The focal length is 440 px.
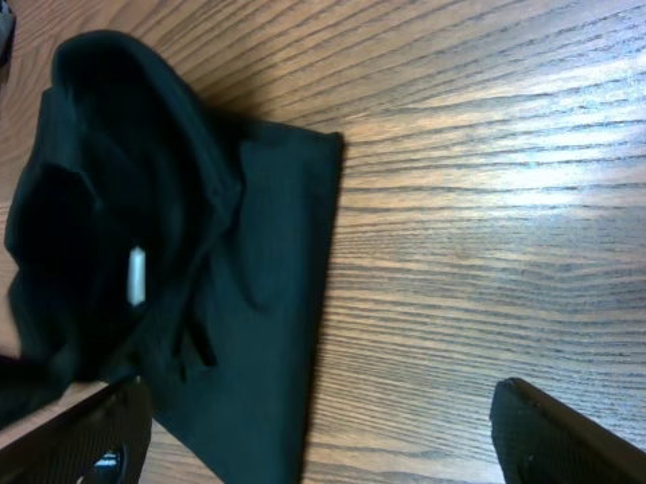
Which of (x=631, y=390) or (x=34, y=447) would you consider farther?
(x=631, y=390)

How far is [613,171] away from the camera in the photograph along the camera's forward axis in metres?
0.16

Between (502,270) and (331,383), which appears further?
(331,383)

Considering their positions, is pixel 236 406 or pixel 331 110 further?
pixel 236 406

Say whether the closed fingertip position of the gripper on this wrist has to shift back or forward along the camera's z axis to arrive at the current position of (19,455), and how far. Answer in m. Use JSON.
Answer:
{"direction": "back", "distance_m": 0.036}

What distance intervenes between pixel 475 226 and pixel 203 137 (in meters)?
0.13

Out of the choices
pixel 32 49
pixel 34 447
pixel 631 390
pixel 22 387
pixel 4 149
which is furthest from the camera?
pixel 4 149

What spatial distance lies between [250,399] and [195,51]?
8.34 inches

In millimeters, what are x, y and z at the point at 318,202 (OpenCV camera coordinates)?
(-2, -20, 216)

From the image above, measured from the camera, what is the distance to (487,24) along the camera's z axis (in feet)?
0.57

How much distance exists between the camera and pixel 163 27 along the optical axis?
0.28 m

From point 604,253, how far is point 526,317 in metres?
0.04

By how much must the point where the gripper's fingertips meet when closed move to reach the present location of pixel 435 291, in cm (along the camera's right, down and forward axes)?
(5.2, -1.2, 10.5)

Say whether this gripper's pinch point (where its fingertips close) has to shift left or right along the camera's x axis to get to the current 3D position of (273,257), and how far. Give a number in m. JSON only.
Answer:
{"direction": "left", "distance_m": 0.025}

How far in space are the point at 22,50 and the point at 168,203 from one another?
11.36 inches

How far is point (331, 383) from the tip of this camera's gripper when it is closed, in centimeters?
15.1

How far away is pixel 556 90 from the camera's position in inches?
6.41

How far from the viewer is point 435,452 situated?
0.21 meters

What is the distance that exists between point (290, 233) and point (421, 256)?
0.216ft

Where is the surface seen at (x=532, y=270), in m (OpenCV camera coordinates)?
(0.084, 0.012, 0.176)

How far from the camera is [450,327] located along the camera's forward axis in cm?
19.8

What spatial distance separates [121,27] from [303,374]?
0.27 meters

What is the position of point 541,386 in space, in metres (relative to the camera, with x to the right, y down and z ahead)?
(0.090, 0.060, 0.180)

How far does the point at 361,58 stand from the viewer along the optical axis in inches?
8.07

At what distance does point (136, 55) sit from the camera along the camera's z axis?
0.19 metres

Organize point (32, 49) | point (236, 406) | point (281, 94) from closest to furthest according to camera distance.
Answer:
point (281, 94)
point (236, 406)
point (32, 49)

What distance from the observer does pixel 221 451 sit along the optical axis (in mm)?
278
